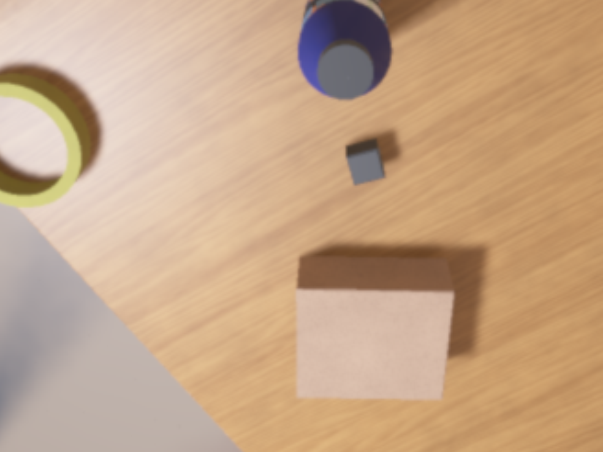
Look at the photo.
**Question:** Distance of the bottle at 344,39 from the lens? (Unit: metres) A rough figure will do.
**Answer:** approximately 0.40 meters

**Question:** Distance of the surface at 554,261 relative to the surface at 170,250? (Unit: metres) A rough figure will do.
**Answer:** approximately 0.31 meters

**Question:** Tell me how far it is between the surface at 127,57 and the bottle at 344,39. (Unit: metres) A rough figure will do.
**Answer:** approximately 0.20 meters

